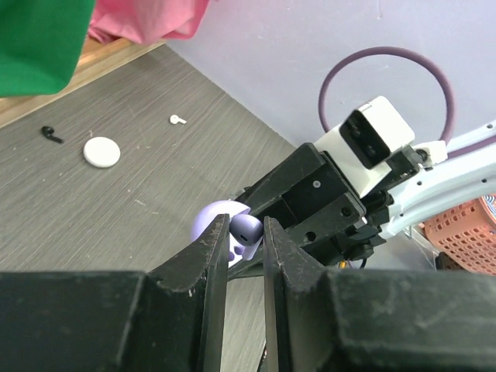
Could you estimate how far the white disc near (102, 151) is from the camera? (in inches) Roughly 17.5 inches.
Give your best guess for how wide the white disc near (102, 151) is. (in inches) Roughly 1.9 inches.
